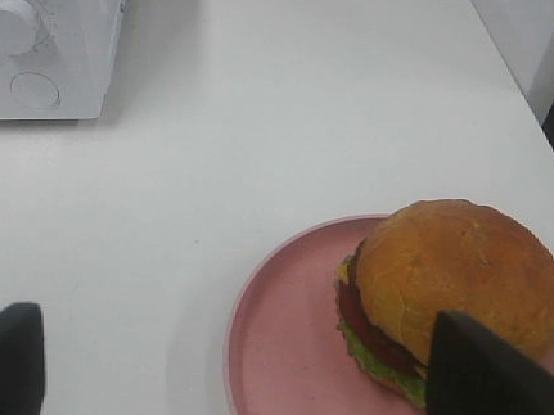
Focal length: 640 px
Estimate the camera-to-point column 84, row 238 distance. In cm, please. 44.5
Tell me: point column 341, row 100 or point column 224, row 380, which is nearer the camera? point column 224, row 380
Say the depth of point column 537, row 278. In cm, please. 31.2
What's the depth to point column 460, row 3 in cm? 68.3
